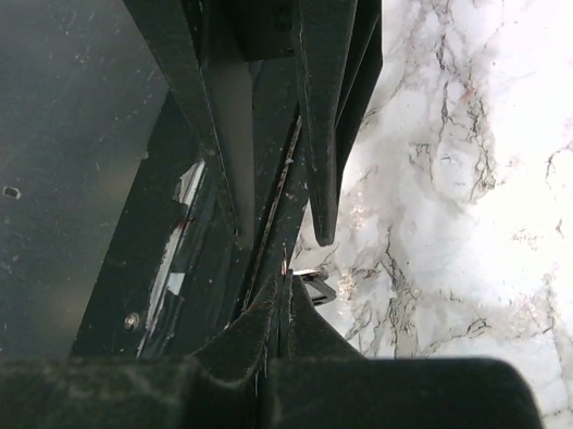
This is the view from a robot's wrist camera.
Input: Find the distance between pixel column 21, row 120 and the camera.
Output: 438 millimetres.
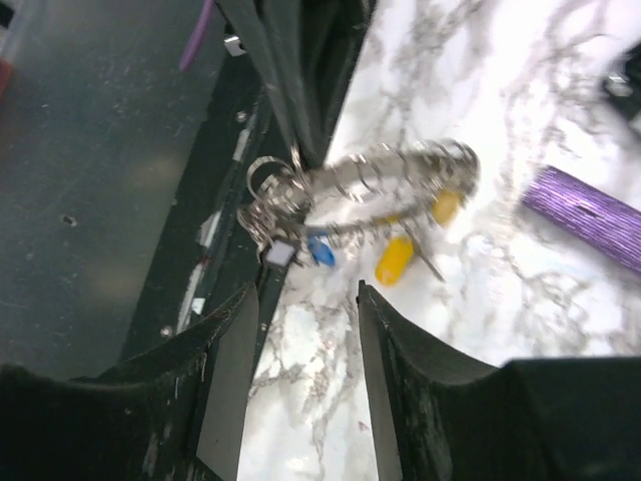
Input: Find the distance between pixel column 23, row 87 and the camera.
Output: 535 millimetres.
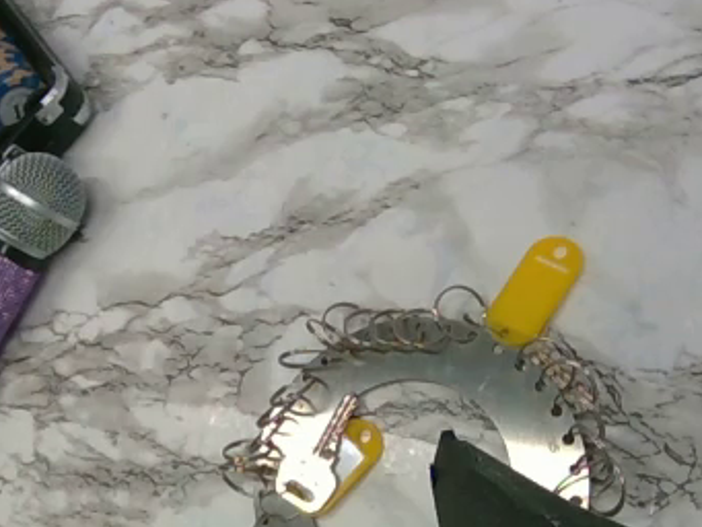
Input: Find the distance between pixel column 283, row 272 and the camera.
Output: 386 millimetres.
